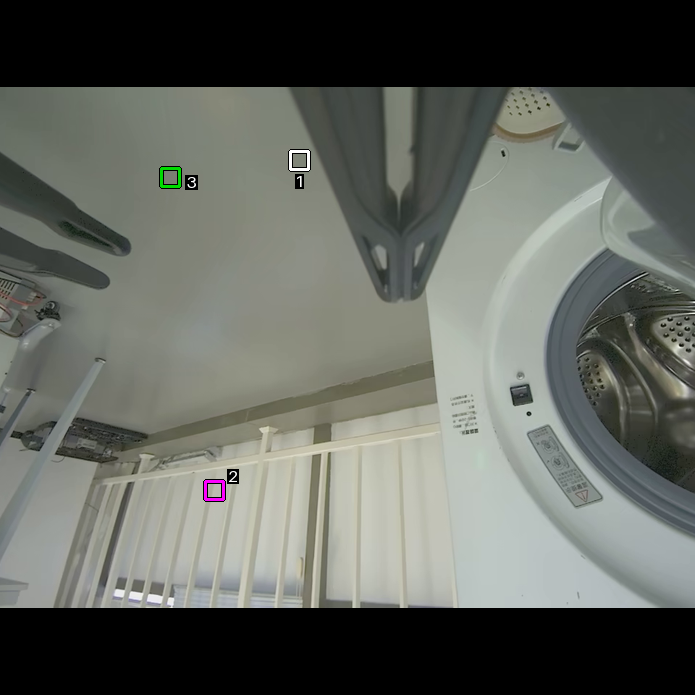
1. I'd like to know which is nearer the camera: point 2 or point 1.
point 1
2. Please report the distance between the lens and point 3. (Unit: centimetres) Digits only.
68
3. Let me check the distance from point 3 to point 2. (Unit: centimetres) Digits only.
161
